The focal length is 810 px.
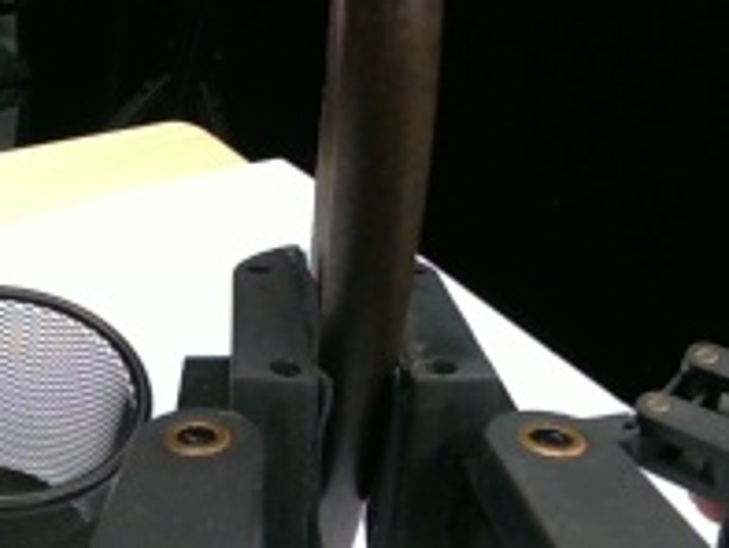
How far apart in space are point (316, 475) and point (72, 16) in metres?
1.418

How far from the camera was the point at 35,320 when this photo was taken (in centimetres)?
25.9

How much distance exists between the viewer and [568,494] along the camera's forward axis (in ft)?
0.228

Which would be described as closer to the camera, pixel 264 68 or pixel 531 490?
pixel 531 490

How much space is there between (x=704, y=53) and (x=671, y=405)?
35.11 inches

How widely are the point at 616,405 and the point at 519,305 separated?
74.8 centimetres

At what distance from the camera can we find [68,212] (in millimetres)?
463

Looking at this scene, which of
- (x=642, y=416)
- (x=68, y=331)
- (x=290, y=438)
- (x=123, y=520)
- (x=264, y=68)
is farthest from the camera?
(x=264, y=68)

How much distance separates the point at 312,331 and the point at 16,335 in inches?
7.85

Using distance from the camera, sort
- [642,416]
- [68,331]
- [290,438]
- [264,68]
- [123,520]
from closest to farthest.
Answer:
[123,520] < [290,438] < [642,416] < [68,331] < [264,68]

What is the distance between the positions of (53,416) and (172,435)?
0.214 metres

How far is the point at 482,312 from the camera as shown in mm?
538

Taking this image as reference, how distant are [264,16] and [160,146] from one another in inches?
32.96

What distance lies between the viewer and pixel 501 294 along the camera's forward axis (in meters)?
1.266

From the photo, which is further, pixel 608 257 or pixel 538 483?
pixel 608 257

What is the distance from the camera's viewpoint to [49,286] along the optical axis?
16.09 inches

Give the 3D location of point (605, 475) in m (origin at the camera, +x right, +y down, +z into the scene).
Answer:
(0.021, 0.018, 0.073)

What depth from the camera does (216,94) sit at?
150.2cm

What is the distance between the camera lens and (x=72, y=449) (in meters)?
0.265

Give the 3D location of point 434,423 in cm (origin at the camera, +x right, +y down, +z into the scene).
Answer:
(0.7, 1.6, 8.4)

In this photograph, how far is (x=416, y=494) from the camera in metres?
0.086

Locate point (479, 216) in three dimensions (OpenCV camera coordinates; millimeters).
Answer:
(169, -85, 1247)

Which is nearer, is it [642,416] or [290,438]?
[290,438]
